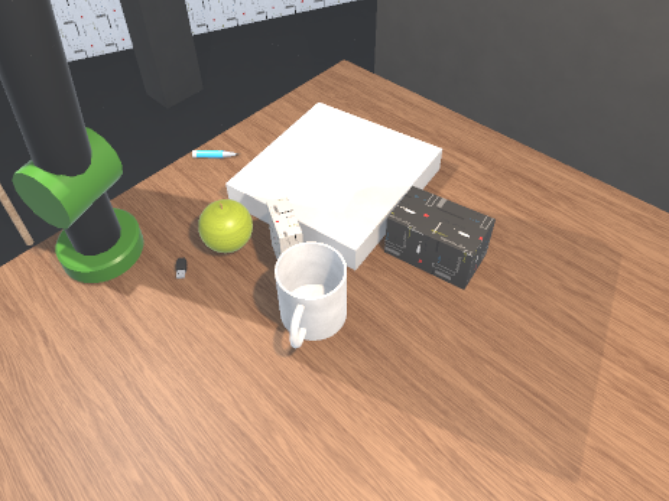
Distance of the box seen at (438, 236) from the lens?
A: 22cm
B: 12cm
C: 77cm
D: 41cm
C: 77cm
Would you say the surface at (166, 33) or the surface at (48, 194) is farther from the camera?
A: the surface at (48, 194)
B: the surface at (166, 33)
B: the surface at (166, 33)
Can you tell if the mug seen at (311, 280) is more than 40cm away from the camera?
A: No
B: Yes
B: Yes
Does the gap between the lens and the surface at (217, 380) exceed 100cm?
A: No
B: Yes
A: No
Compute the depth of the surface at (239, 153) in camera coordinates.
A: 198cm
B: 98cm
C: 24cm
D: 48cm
B: 98cm
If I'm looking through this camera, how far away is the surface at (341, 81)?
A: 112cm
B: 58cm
A: 112cm
